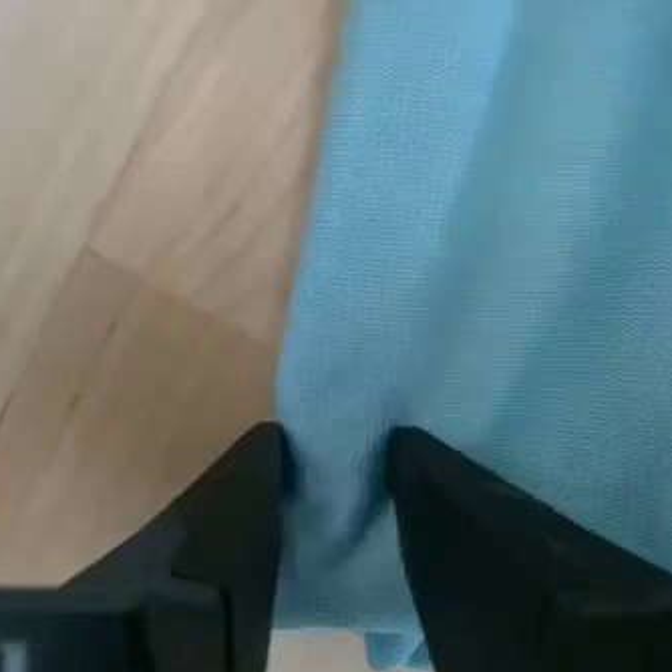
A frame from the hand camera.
The separation between the fingertips and the pale blue microfiber towel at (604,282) measures 5.3 centimetres.
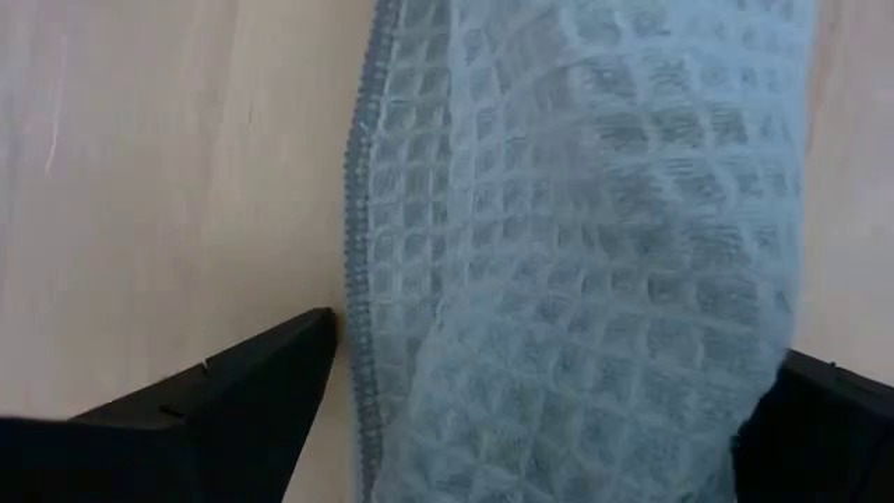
The separation between the fingertips and the pale blue-teal microfiber towel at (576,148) measures 5.3 centimetres.
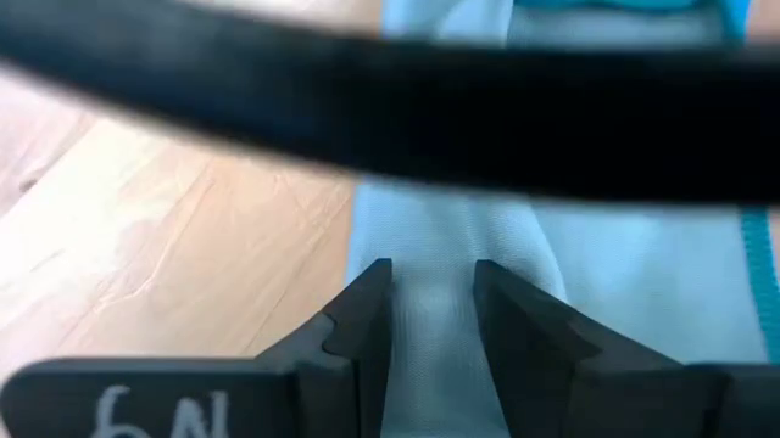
The separation between the fingertips and the stitched blue hem at (757,239) measures 10.3 centimetres.
